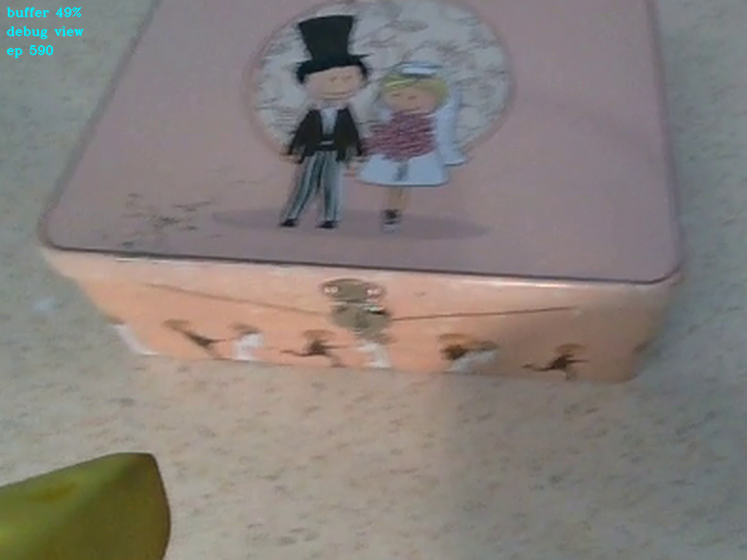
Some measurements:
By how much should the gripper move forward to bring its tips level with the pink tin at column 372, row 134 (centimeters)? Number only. 22
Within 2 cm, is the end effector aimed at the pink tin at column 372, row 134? No.
